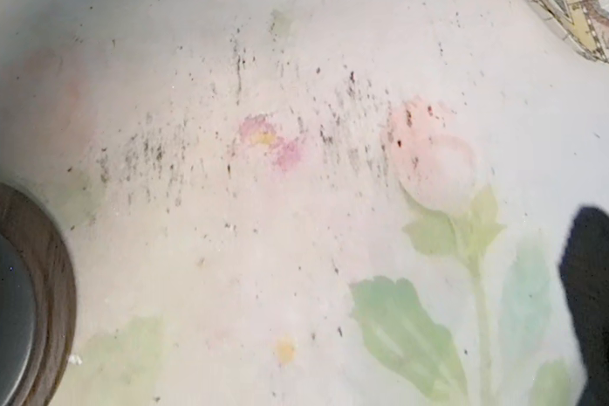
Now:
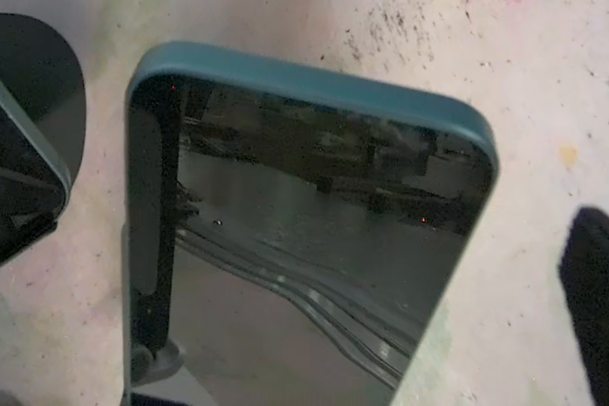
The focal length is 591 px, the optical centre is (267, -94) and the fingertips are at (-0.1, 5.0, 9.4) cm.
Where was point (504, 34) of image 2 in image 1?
[259, 200]
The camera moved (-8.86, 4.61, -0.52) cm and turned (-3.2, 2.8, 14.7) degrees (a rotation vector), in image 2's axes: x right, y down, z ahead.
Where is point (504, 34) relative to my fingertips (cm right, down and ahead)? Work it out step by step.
In image 1: (259, 200)
Lens distortion: small
Corrected for the turn = (259, 200) rotated by (3.2, -2.8, -14.7) degrees = (300, 156)
Parallax in x = 300 - 504 = -204 px
Pixels from centre = 300 - 267 = 33 px
Depth = (focal length * move right - pixels from centre * move ahead) / parallax = (591 * (-8.86) - 33 * (-0.52)) / (-204) = (-5236.26 - (-17.16)) / (-204) = -5219.1 / (-204) = 25.6 cm
Right of the camera ≈ 10.2 cm
Down from the camera ≈ 5.1 cm
From the fingertips = (right, down, depth) - fingertips = (10.2, 5.1, 25.6) - (-0.1, 5.0, 9.4) = (10.3, 0.1, 16.2) cm
Between the fingers? no
